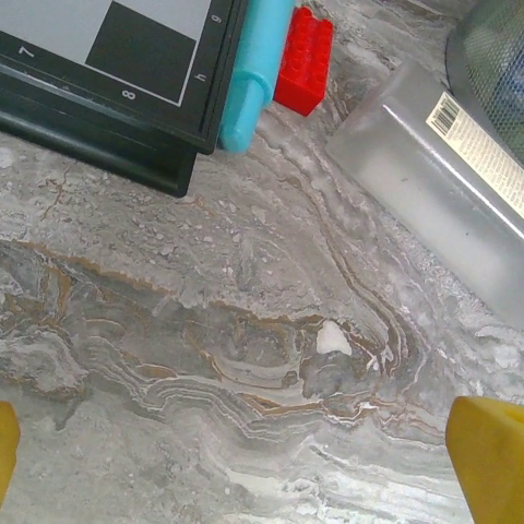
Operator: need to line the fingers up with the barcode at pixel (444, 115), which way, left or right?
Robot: Right.
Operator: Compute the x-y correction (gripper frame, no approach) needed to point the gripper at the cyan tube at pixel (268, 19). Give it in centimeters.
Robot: Right: 2.1 cm, then up: 9.2 cm.
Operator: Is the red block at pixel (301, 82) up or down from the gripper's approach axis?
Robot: Up.
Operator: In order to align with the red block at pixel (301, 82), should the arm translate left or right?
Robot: Right.
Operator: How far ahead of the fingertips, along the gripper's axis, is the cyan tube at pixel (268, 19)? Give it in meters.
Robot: 0.201 m.
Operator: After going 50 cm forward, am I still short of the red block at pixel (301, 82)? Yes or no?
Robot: No.
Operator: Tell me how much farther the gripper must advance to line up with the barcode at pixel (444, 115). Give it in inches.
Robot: 6.6 in.
